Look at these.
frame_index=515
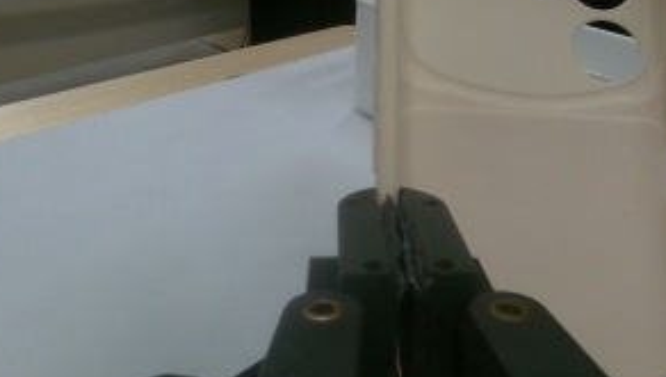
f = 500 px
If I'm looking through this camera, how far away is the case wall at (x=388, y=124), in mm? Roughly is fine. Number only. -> 100
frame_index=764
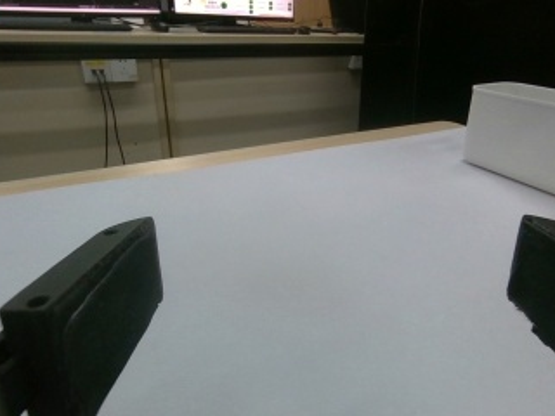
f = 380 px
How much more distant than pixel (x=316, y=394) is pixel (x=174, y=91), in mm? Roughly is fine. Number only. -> 1268
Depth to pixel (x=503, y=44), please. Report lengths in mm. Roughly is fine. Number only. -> 1118
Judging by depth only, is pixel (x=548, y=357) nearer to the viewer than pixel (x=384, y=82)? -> yes
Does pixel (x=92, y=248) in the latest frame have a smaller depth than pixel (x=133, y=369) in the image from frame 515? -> yes
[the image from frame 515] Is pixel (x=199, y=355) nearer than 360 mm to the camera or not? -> yes
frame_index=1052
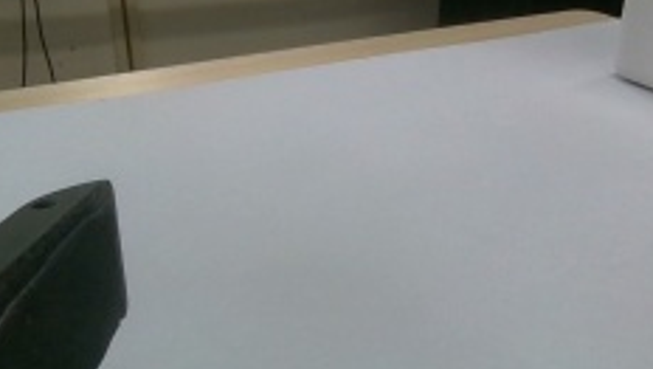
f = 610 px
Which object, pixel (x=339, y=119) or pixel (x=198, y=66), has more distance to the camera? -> pixel (x=198, y=66)
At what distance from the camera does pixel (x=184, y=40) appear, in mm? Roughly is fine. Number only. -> 1556
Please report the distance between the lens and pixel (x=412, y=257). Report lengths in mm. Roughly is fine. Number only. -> 269
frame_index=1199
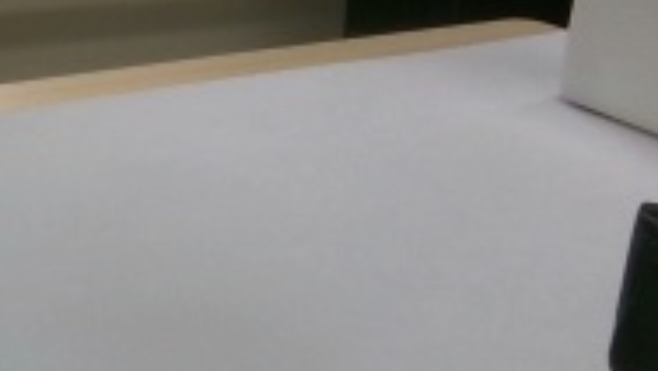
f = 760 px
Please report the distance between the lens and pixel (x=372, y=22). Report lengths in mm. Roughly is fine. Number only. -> 1600
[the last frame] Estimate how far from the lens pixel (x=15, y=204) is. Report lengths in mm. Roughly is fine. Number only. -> 323
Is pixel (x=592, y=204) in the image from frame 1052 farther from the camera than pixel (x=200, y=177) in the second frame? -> no
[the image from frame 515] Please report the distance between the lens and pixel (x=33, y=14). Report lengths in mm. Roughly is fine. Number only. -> 1312
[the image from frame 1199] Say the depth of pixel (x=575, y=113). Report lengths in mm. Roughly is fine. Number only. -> 510
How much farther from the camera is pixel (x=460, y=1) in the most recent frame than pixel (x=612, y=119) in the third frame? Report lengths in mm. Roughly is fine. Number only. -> 1220
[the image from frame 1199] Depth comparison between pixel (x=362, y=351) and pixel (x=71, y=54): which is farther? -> pixel (x=71, y=54)
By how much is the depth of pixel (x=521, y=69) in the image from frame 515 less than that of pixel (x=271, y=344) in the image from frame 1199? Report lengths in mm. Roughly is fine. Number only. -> 149
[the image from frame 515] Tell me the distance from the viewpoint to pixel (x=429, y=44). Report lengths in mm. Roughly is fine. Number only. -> 119
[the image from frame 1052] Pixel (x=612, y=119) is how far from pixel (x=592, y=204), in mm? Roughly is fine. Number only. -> 120
